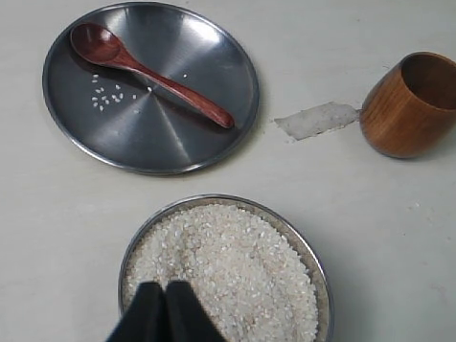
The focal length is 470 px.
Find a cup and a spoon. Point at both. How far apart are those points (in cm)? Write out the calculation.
Cup: pixel (412, 108), depth ≈ 39.8 cm
Spoon: pixel (95, 43), depth ≈ 45.5 cm
Offset across the image ≈ 28.2 cm
Depth offset = 45.5 − 39.8 = 5.7 cm
Total distance = √(offset across the image² + depth offset²) = √(28.2² + 5.7²) = 28.8 cm
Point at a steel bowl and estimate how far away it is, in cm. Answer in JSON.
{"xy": [278, 222], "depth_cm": 33.3}
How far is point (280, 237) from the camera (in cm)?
33.2
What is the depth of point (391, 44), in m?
0.532
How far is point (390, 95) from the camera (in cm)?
41.3
